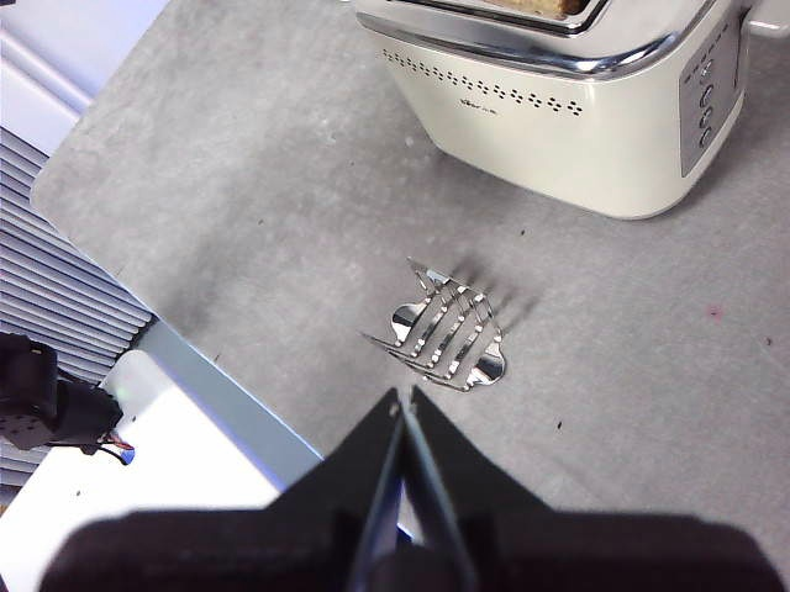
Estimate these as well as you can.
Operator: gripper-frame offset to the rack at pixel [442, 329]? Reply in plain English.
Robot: The TCP reaches the rack at pixel [442, 329] after a tool-frame translation of 3.2 cm to the right, 12.6 cm down and 32.2 cm forward.
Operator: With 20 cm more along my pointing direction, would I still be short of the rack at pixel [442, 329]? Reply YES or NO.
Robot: YES.
